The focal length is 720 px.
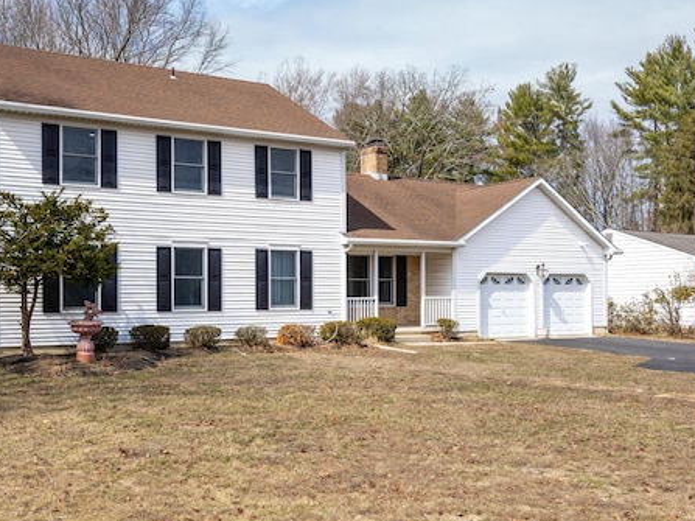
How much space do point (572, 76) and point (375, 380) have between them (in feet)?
129

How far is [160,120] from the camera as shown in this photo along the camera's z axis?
16403 mm

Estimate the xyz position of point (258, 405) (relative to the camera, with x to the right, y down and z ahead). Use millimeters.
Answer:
(-1217, 1983, 9784)

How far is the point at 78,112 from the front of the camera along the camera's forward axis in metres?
15.3

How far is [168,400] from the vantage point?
32.9ft

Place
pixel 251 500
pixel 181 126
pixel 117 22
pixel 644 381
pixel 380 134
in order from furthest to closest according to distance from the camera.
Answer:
pixel 380 134, pixel 117 22, pixel 181 126, pixel 644 381, pixel 251 500

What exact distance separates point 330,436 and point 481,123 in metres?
35.8

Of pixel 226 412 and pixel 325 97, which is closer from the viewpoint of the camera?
pixel 226 412

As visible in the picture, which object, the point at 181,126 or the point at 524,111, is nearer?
the point at 181,126

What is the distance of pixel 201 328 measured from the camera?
16.5 m

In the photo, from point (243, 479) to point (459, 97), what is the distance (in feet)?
122

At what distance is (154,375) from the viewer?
41.2ft

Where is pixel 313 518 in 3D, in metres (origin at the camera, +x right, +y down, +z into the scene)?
(-0.25, 1.86, 5.18)

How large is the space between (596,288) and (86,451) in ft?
66.8

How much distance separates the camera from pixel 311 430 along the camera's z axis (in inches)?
323

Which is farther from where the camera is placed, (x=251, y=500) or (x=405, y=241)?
(x=405, y=241)

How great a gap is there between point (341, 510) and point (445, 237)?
16.3m

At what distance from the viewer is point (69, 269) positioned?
517 inches

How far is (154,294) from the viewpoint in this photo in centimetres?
1654

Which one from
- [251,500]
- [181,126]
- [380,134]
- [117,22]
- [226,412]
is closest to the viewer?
[251,500]

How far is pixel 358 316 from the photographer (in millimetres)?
20219

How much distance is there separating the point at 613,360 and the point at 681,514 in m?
12.0

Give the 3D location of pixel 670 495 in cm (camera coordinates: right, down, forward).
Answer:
(261, 190, 604)
